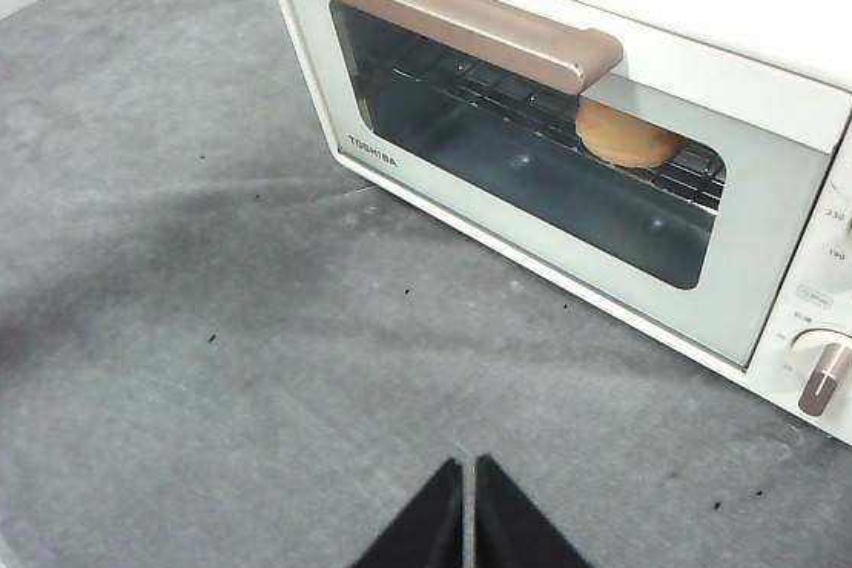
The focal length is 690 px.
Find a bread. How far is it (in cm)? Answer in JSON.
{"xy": [614, 135], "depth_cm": 33.8}
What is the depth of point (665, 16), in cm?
23.2
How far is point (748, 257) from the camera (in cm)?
28.2
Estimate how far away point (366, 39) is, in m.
0.407
